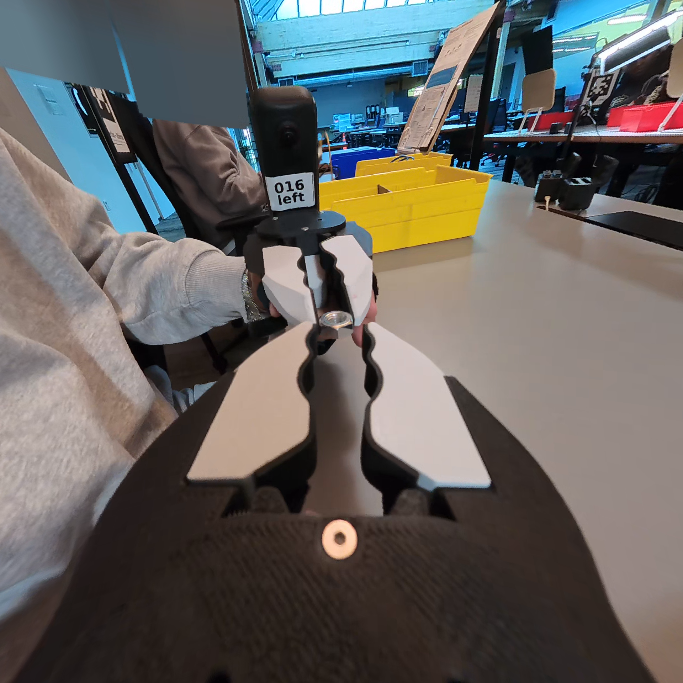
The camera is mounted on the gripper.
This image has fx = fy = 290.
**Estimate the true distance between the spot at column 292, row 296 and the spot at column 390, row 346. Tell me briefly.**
73 millimetres

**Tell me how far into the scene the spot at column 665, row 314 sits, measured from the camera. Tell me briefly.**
About 308 millimetres.

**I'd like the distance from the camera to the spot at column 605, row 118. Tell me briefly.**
Estimated at 2160 millimetres.

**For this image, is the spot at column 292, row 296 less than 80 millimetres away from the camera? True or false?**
false

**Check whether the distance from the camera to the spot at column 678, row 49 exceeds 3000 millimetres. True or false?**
false

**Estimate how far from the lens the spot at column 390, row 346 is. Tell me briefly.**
111 millimetres or so.

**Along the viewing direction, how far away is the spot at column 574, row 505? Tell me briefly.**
The spot at column 574, row 505 sits about 174 millimetres away.

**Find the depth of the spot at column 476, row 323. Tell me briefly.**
Roughly 332 millimetres.

